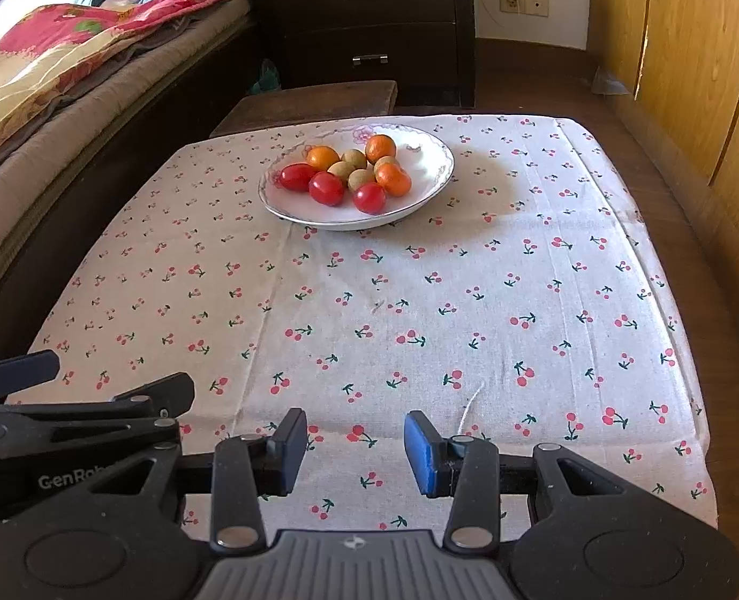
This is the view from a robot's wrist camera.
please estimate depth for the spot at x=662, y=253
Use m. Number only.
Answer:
0.634
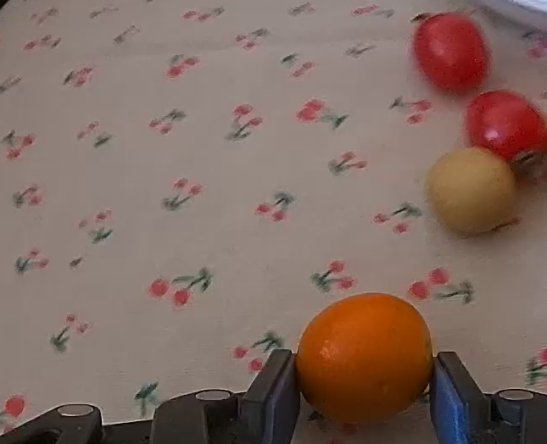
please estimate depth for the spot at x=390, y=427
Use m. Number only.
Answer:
0.163
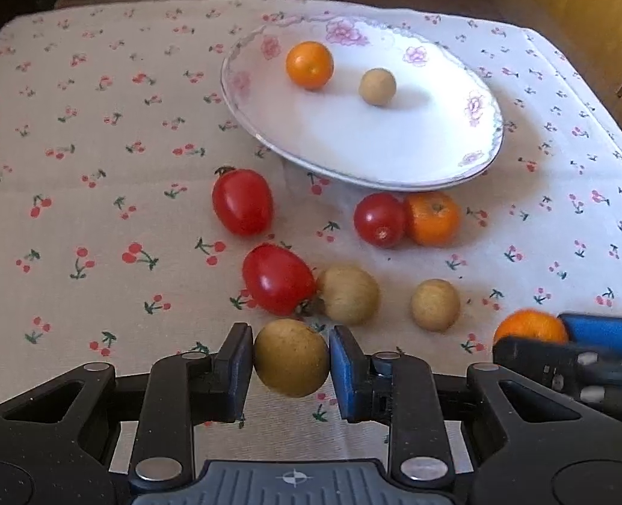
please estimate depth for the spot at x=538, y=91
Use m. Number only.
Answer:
0.361
